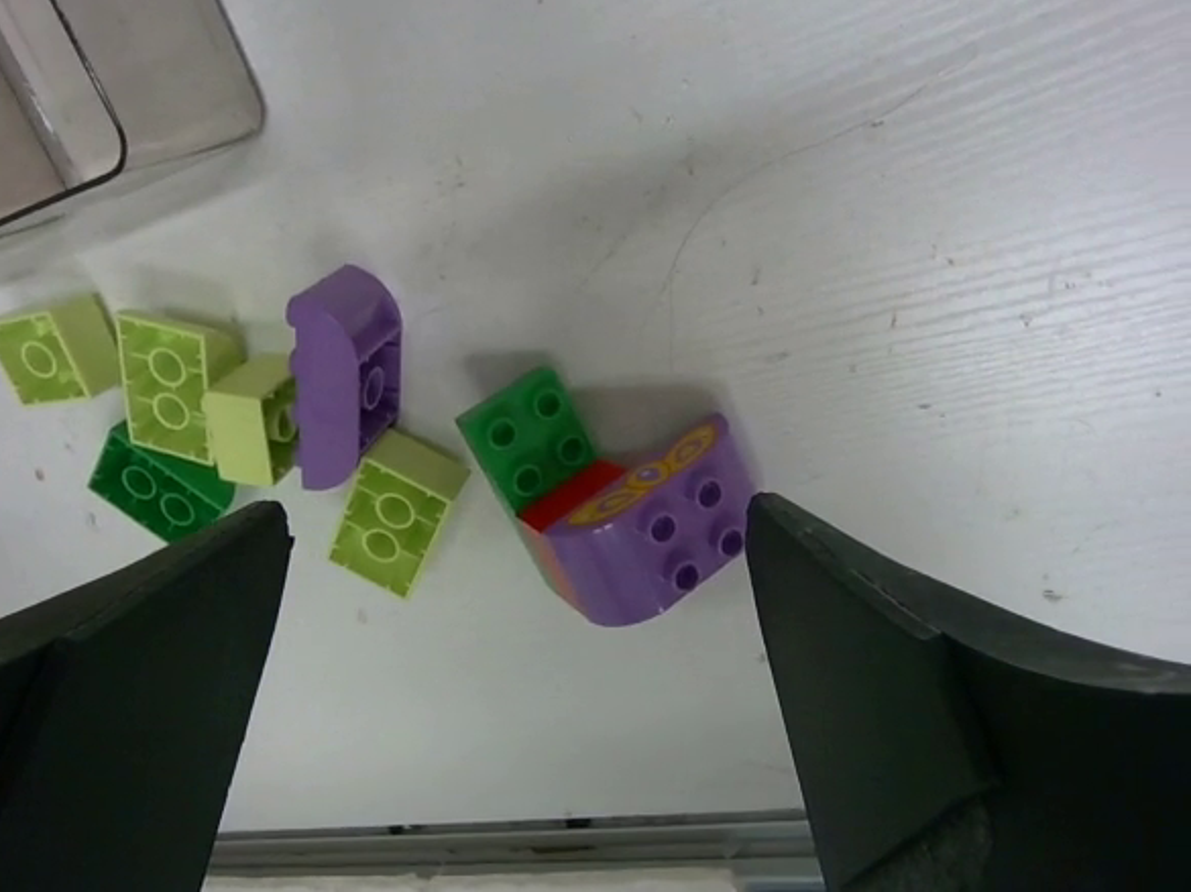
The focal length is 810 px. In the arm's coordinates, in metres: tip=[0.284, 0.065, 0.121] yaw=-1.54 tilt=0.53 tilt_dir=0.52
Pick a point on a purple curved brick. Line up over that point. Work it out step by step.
Purple curved brick: at (347, 371)
Where the gripper would land: (613, 344)
Offset right in the picture ≈ -0.069 m
Offset up in the picture ≈ -0.002 m
Picture right, in the arm's axes = (cos(yaw), sin(yaw)) = (cos(-1.54), sin(-1.54)) = (0.031, -1.000)
Picture up, in the arm's axes = (-sin(yaw), cos(yaw)) = (1.000, 0.031)
Move = offset right * picture right + offset up * picture up = -0.069 * (0.031, -1.000) + (-0.002) * (1.000, 0.031) = (-0.004, 0.069) m
Target = tip + move = (0.284, 0.065) + (-0.004, 0.069) = (0.280, 0.134) m
Length of the move = sqrt((-0.004)^2 + 0.069^2) = 0.069 m
Already lined up (within 0.02 m)? 0.069 >= 0.02, so no
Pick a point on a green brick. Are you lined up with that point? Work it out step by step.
Green brick: at (532, 436)
Where the gripper would land: (613, 344)
Offset right in the picture ≈ -0.021 m
Offset up in the picture ≈ -0.023 m
Picture right, in the arm's axes = (cos(yaw), sin(yaw)) = (cos(-1.54), sin(-1.54)) = (0.031, -1.000)
Picture up, in the arm's axes = (-sin(yaw), cos(yaw)) = (1.000, 0.031)
Move = offset right * picture right + offset up * picture up = -0.021 * (0.031, -1.000) + (-0.023) * (1.000, 0.031) = (-0.024, 0.020) m
Target = tip + move = (0.284, 0.065) + (-0.024, 0.020) = (0.260, 0.085) m
Length of the move = sqrt((-0.024)^2 + 0.020^2) = 0.031 m
Lined up (within 0.02 m)? 0.031 >= 0.02, so no
